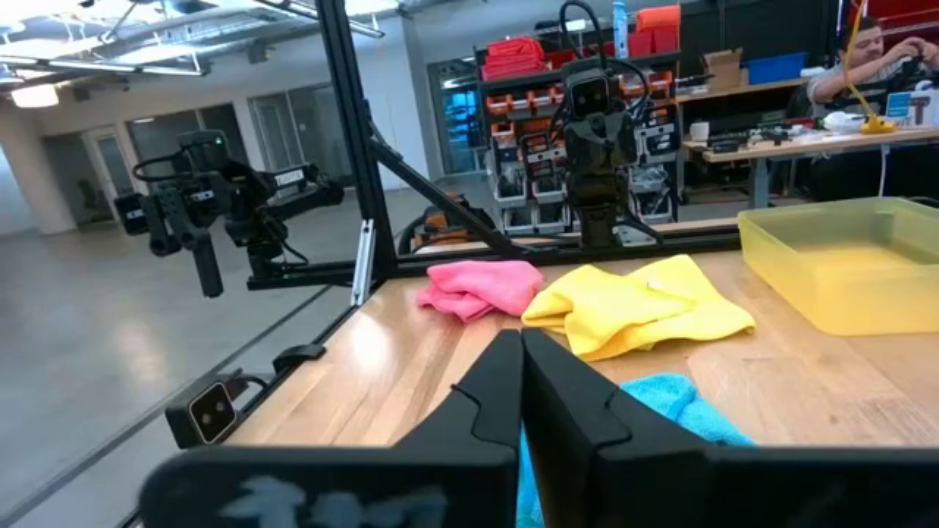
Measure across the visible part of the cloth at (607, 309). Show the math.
True span ≈ 22.0 cm
Edge pixels: (527, 324), (717, 290)
Span in pixels = √((717 - 527)² + (324 - 290)²) = 193 px
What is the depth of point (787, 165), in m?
2.354
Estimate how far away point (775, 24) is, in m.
3.438
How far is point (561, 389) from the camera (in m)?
0.074
